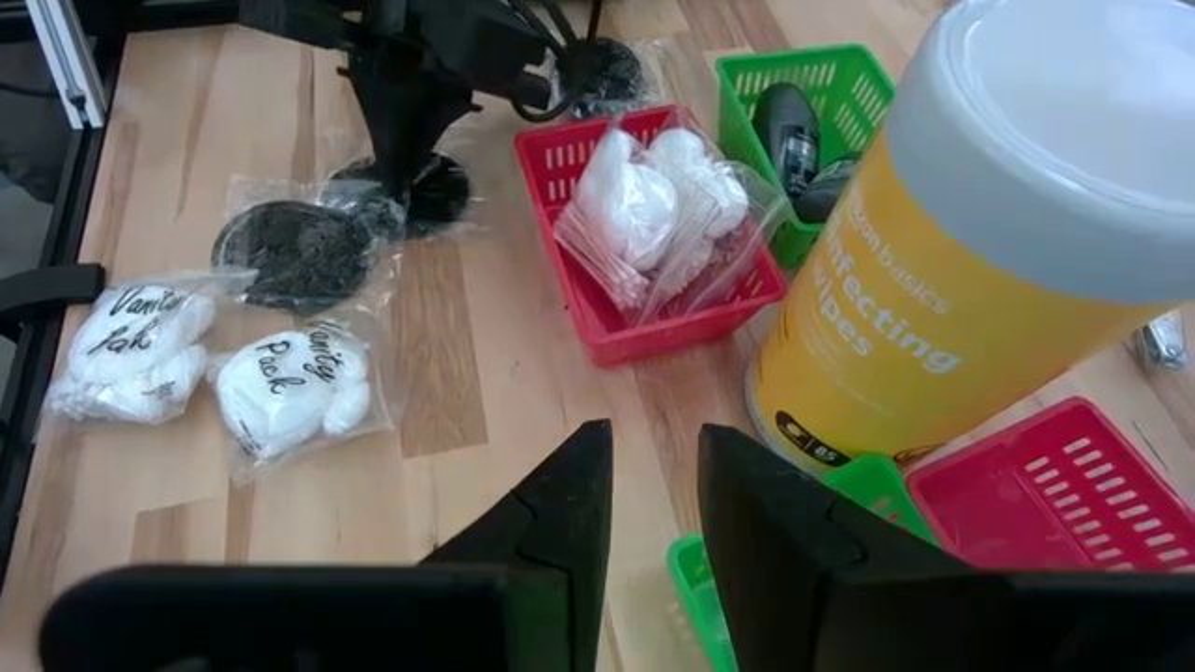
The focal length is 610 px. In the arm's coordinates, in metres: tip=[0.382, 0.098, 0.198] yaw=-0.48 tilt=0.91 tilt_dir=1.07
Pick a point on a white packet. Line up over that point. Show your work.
White packet: at (126, 381)
Going straight down, the gripper lands at: (607, 607)
Gap right in the image ≈ -0.244 m
Gap up in the image ≈ 0.097 m
Image right, in the arm's axes = (cos(yaw), sin(yaw)) = (cos(-0.48), sin(-0.48)) = (0.887, -0.462)
Image up, in the arm's axes = (-sin(yaw), cos(yaw)) = (0.462, 0.887)
Move = gap right × image right + gap up × image up = -0.244 × (0.887, -0.462) + 0.097 × (0.462, 0.887) = (-0.172, 0.199) m
New position = tip + move = (0.382, 0.098) + (-0.172, 0.199) = (0.210, 0.297) m
Length of the move = √((-0.172)² + 0.199²) = 0.263 m
Lined up before the move (within 0.02 m)? 0.263 ≥ 0.02, so no
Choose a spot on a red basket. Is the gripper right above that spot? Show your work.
Red basket: at (553, 148)
Going straight down, the gripper lands at: (607, 607)
Gap right in the image ≈ -0.035 m
Gap up in the image ≈ 0.255 m
Image right, in the arm's axes = (cos(yaw), sin(yaw)) = (cos(-0.48), sin(-0.48)) = (0.887, -0.462)
Image up, in the arm's axes = (-sin(yaw), cos(yaw)) = (0.462, 0.887)
Move = gap right × image right + gap up × image up = -0.035 × (0.887, -0.462) + 0.255 × (0.462, 0.887) = (0.087, 0.242) m
New position = tip + move = (0.382, 0.098) + (0.087, 0.242) = (0.469, 0.340) m
Length of the move = √(0.087² + 0.242²) = 0.257 m
Lined up (within 0.02 m)? 0.257 ≥ 0.02, so no
